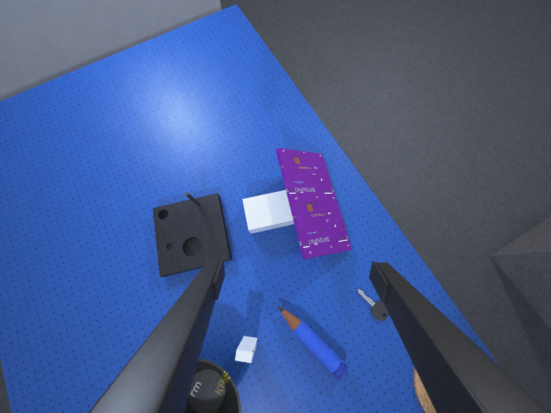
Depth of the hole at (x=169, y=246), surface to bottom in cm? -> 0.4 cm.
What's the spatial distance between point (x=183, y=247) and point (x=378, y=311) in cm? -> 26.7 cm.
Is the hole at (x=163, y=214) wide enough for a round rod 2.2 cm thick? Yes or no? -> No.
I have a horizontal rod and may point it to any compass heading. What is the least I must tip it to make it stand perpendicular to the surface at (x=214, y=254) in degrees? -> 90 degrees.
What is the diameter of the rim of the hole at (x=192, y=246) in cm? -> 2.6 cm.
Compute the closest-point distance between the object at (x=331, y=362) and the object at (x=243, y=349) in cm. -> 4.1 cm.
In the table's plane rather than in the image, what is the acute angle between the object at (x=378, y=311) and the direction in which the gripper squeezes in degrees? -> 45 degrees.
